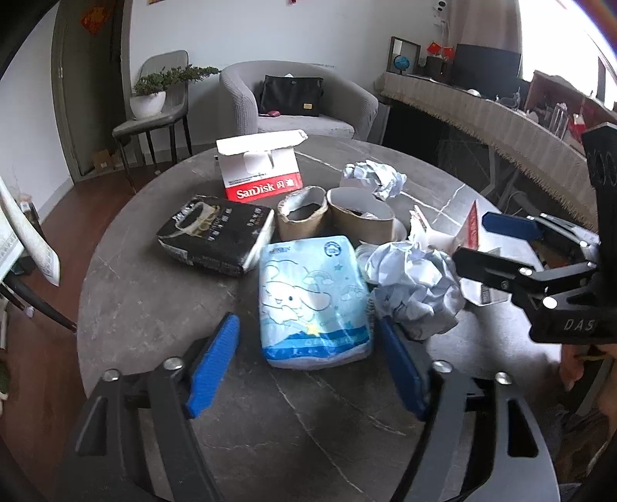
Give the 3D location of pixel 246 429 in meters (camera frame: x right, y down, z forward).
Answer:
(-0.028, 0.079, 0.085)

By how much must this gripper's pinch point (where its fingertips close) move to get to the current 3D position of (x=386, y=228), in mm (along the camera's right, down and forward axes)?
(53, -54, 22)

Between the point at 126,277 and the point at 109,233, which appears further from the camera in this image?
the point at 109,233

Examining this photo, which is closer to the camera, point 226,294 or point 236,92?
point 226,294

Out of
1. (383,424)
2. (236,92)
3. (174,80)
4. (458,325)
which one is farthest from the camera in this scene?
(174,80)

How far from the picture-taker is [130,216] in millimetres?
181

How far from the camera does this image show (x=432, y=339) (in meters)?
0.124

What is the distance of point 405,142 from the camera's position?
1354mm

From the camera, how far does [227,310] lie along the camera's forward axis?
12.9cm

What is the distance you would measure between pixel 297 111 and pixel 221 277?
119.2cm

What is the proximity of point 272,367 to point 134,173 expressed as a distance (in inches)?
72.64

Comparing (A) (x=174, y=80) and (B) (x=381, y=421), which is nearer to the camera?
(B) (x=381, y=421)

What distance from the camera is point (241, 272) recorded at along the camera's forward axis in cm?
14.1

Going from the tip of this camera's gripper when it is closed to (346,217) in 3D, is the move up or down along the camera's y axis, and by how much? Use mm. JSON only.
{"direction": "up", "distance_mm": 62}

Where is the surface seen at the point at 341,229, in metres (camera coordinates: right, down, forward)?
(0.025, -0.019, 0.173)

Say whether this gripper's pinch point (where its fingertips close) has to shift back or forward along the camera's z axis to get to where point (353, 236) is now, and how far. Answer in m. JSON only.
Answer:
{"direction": "forward", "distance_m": 0.036}

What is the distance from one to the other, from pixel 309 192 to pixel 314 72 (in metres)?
1.300

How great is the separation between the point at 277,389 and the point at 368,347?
0.048 m

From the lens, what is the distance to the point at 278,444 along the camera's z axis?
0.082 m

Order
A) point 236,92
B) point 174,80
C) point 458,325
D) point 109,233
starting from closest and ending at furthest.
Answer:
point 458,325
point 109,233
point 236,92
point 174,80

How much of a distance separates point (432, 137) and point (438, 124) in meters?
0.107

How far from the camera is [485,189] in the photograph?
2.969 feet

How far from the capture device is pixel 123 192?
1141mm

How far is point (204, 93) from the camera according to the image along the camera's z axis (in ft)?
3.776

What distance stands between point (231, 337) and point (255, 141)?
0.475 feet

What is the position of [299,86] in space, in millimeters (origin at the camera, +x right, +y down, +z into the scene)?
(-40, -879, 1004)

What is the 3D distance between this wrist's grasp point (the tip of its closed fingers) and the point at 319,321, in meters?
0.019
